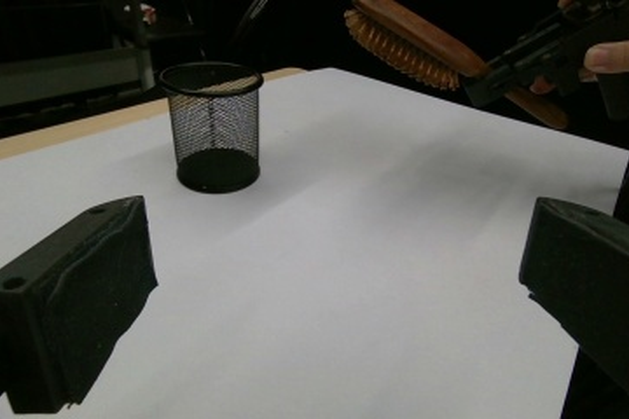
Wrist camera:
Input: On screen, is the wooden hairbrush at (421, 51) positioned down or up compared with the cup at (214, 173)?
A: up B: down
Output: A
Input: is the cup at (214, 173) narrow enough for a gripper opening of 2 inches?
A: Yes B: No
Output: B
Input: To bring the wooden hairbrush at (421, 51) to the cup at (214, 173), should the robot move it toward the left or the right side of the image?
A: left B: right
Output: A
